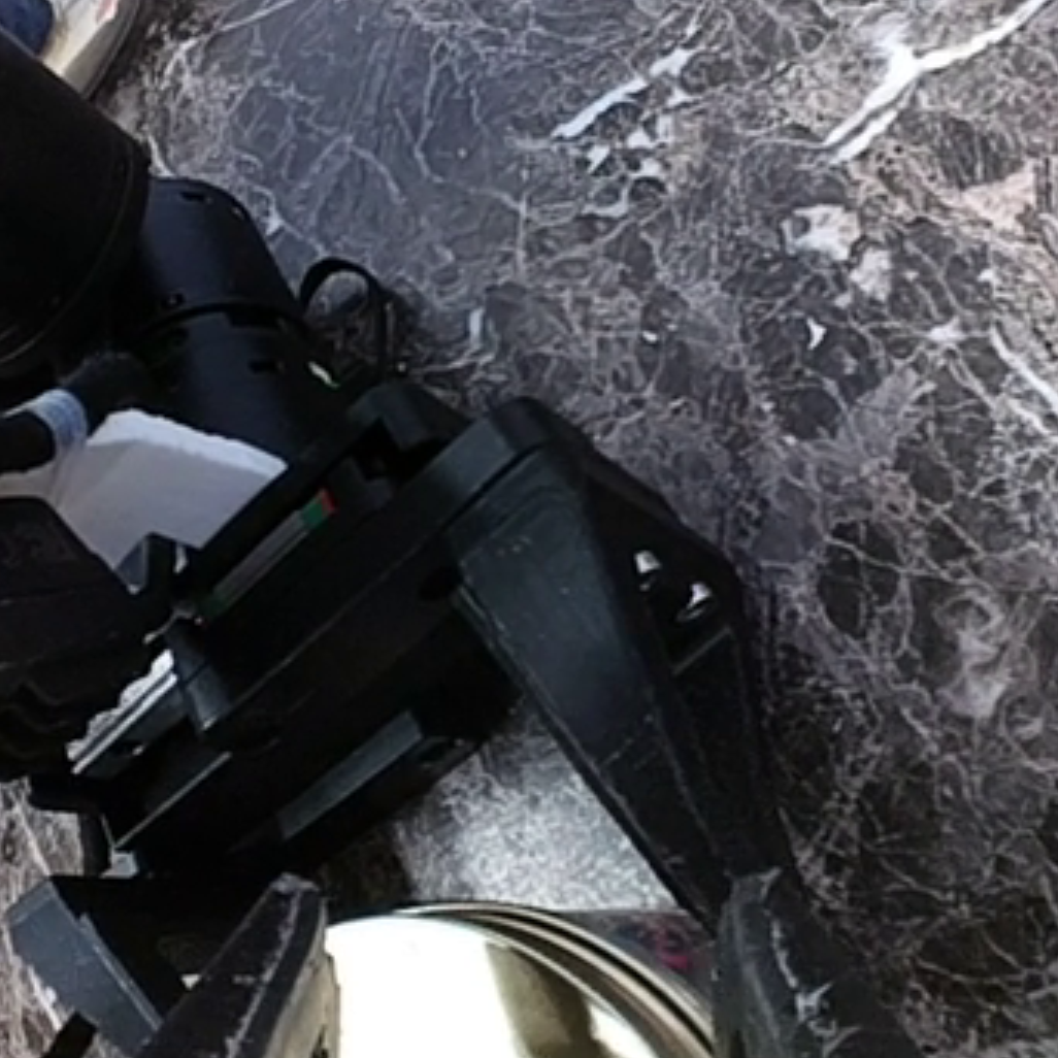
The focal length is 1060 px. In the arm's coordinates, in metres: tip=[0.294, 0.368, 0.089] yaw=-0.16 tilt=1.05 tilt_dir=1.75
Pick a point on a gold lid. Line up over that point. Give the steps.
Gold lid: pixel (490, 1022)
Where the gripper would land: (775, 919)
Error right in the image ≈ -0.020 m
Error up in the image ≈ -0.012 m
Image right, in the arm's axes = (cos(yaw), sin(yaw)) = (cos(-0.16), sin(-0.16)) = (0.987, -0.159)
Image up, in the arm's axes = (-sin(yaw), cos(yaw)) = (0.159, 0.987)
Move = error right * image right + error up * image up = -0.020 * (0.987, -0.159) + (-0.012) * (0.159, 0.987) = (-0.022, -0.009) m
Goal = tip + move = (0.294, 0.368) + (-0.022, -0.009) = (0.272, 0.359) m
Length of the move = sqrt((-0.022)^2 + (-0.009)^2) = 0.024 m
Lined up to begin with (within 0.02 m)? 0.024 >= 0.02, so no
